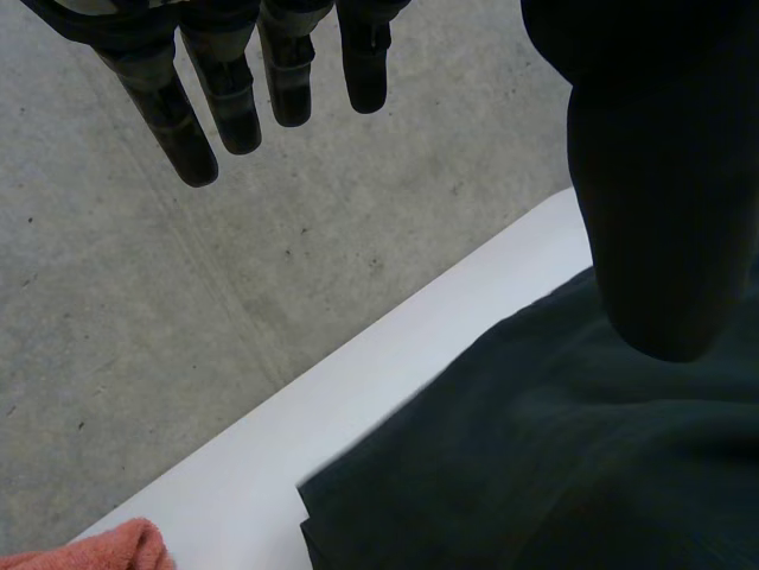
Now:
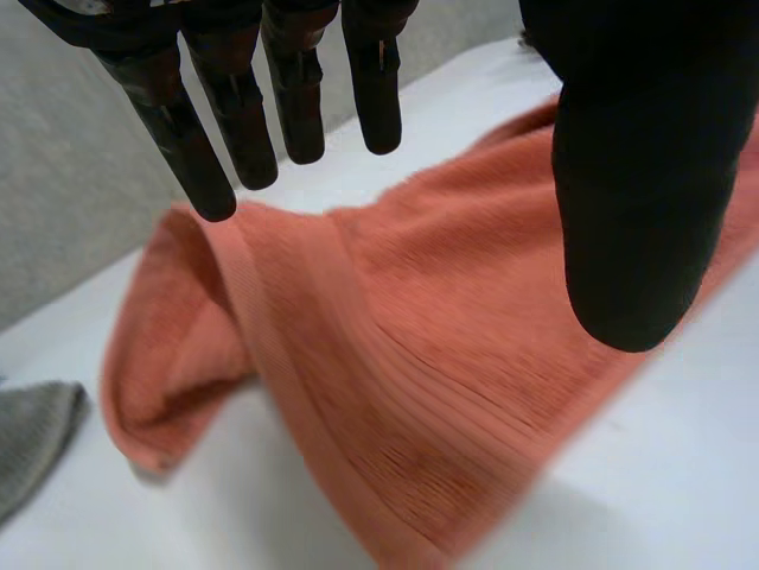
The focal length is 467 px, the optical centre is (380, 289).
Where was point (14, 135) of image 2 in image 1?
[123, 326]
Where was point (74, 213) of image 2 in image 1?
[168, 395]
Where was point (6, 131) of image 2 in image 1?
[117, 323]
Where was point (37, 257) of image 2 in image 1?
[130, 443]
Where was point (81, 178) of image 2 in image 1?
[178, 360]
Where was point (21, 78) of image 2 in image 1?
[135, 275]
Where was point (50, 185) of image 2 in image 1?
[149, 370]
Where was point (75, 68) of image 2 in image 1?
[181, 259]
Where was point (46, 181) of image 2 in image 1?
[146, 366]
